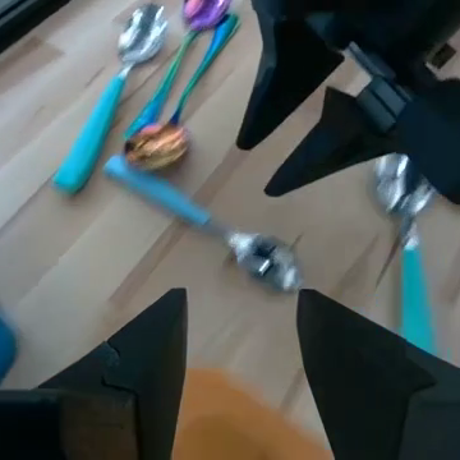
Which side edge of the image, left or right, would the teal handle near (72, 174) reach first if pushed sideways along the shortest route out?
Left

Does hugging the right side of the frame give less or more clearance from the teal handle than hugging the left side?
More

